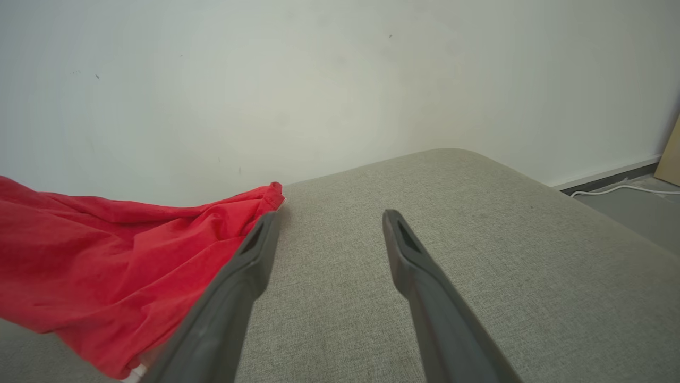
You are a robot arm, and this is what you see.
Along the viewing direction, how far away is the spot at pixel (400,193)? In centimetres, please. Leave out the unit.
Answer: 35.4
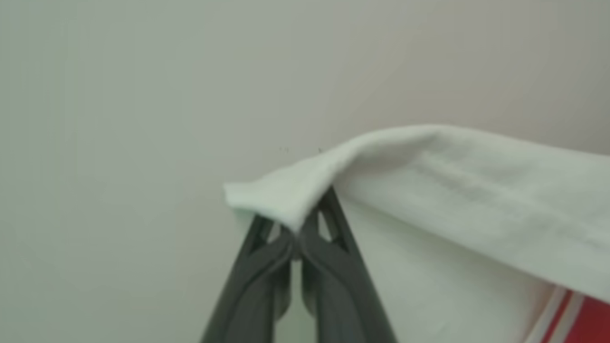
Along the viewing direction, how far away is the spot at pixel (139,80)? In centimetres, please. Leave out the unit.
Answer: 32.3
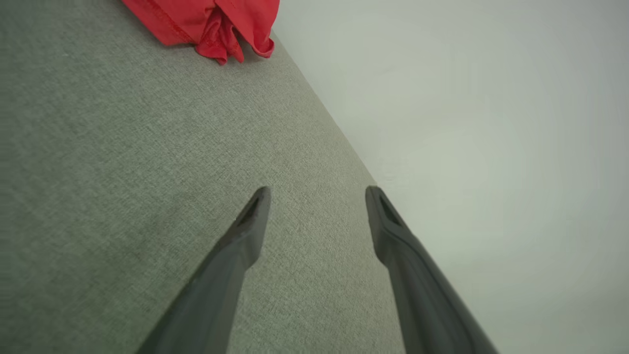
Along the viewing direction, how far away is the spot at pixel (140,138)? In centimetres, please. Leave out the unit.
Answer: 14.2
